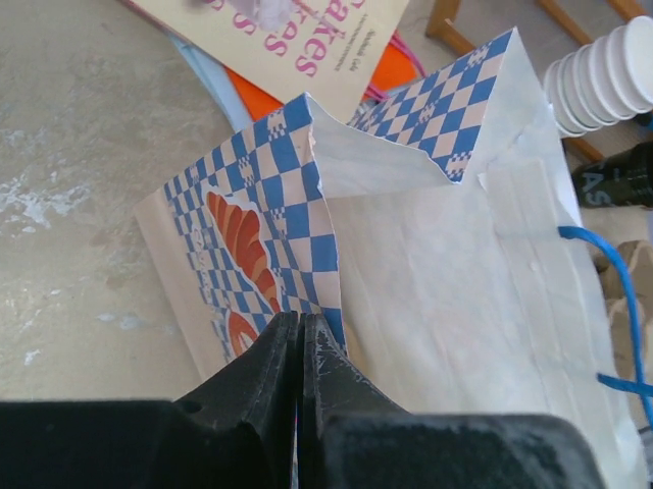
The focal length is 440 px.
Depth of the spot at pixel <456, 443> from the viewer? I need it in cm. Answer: 3.1
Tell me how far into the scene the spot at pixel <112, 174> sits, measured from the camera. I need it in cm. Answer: 37.1
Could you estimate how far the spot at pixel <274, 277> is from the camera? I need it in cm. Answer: 17.3
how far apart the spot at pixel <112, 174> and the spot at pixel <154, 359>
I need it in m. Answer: 0.162
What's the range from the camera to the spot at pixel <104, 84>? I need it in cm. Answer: 37.4
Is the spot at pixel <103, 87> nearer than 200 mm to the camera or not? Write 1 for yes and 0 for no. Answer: 0
